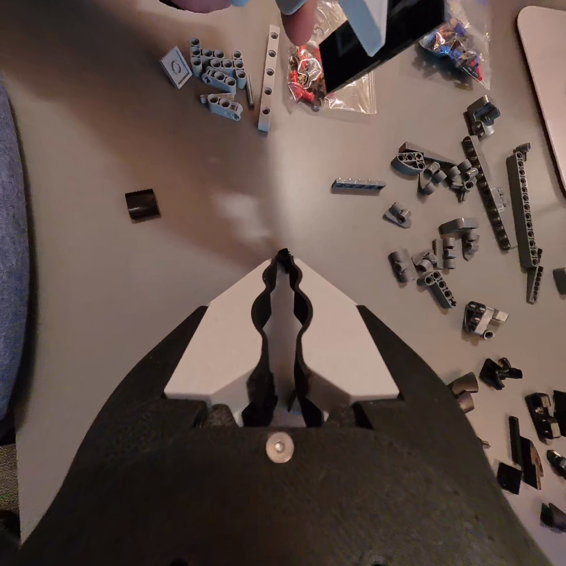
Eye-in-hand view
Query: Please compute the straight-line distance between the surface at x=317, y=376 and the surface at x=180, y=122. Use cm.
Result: approx. 18.4 centimetres
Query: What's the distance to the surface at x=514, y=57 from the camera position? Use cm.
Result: approx. 23.8 centimetres
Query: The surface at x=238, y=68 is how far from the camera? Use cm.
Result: approx. 16.8 centimetres
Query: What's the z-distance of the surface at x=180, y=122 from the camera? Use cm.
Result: approx. 16.2 centimetres
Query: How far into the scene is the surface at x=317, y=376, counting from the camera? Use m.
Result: approx. 0.068 metres
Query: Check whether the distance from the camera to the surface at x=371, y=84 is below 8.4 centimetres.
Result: nope
